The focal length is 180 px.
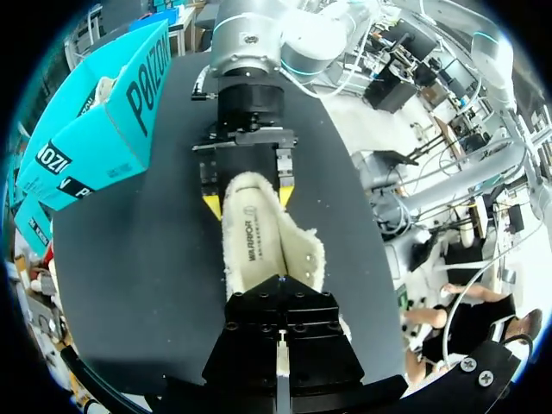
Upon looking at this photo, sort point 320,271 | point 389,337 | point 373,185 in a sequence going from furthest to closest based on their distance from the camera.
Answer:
point 373,185
point 389,337
point 320,271

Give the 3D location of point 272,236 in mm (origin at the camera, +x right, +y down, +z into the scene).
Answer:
(-11, 31, 226)

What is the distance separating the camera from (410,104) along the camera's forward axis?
2437 millimetres

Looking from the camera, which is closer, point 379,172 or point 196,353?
point 196,353

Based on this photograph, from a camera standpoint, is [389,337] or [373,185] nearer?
[389,337]

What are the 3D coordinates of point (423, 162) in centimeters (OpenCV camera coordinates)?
(183.7, -63.4, 175.1)

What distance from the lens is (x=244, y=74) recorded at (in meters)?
0.170

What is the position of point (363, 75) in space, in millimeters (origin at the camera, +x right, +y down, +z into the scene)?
(905, -1495, 1429)

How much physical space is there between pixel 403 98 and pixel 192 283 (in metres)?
2.512

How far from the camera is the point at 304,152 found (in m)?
0.325

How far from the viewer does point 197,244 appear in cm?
23.1

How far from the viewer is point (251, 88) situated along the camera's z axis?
15.4 centimetres

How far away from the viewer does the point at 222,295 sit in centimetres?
22.0

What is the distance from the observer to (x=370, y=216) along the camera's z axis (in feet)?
1.081

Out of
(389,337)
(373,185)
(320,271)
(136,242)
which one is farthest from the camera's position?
(373,185)

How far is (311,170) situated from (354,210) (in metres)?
0.107

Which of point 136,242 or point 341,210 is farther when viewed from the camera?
point 341,210

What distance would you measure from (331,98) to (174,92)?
69.05 inches

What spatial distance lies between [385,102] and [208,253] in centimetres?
228.2

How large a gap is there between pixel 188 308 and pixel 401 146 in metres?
2.414

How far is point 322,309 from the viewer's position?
7.4cm

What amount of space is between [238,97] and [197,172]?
0.144 m

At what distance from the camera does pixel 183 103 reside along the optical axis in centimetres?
28.4
